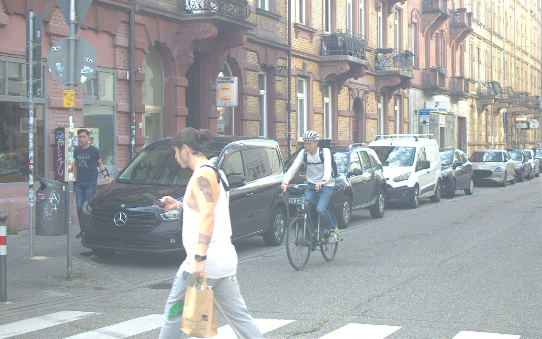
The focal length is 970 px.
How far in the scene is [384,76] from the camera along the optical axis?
38136mm

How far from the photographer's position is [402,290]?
1080cm

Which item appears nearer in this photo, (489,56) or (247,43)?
(247,43)

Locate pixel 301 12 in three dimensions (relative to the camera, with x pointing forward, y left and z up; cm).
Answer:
(2999, -100, 473)

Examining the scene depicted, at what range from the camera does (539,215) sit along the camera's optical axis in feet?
71.9

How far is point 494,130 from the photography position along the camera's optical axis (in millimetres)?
62081

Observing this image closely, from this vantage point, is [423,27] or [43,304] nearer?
[43,304]

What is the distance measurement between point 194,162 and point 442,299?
4893 mm

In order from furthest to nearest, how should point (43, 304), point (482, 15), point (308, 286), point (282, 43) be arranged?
point (482, 15) → point (282, 43) → point (308, 286) → point (43, 304)

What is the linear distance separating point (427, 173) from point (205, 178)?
19.8m

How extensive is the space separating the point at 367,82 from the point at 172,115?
1473cm

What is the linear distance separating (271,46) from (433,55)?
1958cm

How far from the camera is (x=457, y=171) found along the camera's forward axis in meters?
29.3

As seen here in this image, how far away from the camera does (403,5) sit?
131 feet

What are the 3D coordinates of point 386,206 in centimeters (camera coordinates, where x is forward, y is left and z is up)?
(2148, -260, -90)

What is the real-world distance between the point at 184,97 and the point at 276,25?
20.5 feet

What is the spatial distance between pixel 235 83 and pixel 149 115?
3606 millimetres

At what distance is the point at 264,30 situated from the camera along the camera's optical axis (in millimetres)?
27208

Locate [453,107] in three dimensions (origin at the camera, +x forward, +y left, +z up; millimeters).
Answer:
(45176, -8626, 2701)

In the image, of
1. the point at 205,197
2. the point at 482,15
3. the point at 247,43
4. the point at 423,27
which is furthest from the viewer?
the point at 482,15

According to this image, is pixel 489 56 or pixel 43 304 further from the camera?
pixel 489 56

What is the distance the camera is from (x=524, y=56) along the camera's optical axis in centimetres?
7207

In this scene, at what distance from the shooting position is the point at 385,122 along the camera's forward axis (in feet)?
126
